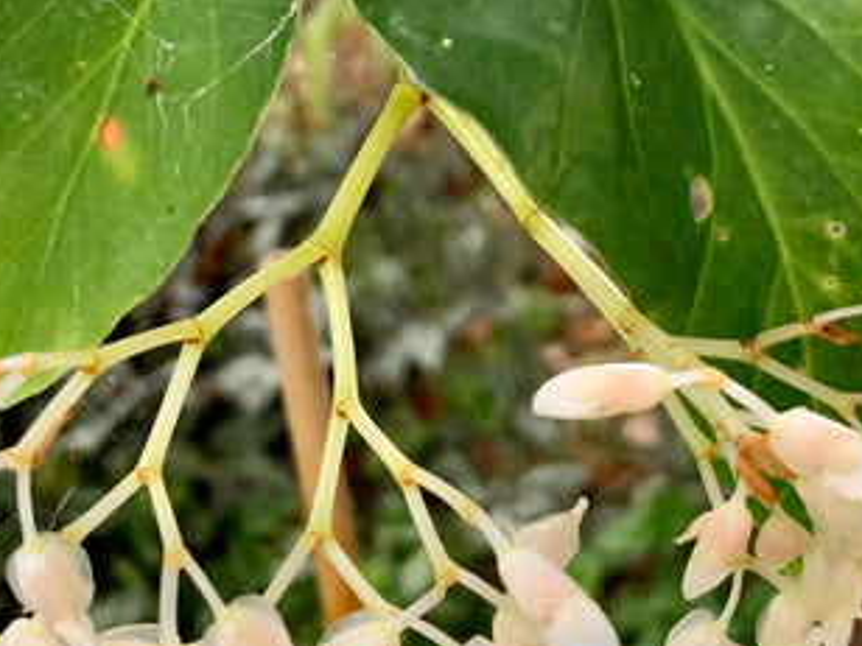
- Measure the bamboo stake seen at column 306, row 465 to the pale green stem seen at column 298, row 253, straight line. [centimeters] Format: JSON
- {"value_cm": 21.2}
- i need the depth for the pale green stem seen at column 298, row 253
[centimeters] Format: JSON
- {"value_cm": 35.1}
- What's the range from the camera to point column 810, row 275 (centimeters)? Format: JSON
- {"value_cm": 33.3}
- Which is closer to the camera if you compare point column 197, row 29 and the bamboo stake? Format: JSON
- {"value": "point column 197, row 29"}
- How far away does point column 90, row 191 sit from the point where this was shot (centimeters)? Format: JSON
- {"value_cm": 33.3}
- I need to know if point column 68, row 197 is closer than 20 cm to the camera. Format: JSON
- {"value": false}
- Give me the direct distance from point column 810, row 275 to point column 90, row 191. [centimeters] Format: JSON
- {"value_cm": 9.0}
